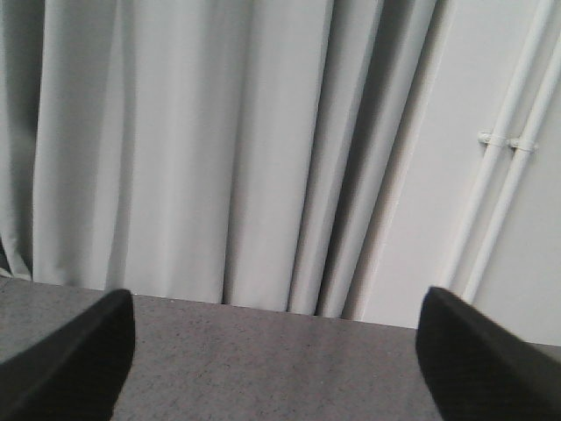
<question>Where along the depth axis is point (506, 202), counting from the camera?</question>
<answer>about 67.8 centimetres</answer>
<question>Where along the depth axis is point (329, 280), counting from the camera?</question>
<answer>about 73.4 centimetres</answer>
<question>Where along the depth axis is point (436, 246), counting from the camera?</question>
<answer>about 71.3 centimetres</answer>
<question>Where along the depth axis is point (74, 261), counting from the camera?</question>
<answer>about 68.3 centimetres</answer>
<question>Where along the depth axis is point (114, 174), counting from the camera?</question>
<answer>about 65.5 centimetres</answer>
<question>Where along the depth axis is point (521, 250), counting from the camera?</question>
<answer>about 73.1 centimetres</answer>
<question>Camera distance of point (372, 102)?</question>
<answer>about 65.0 centimetres</answer>
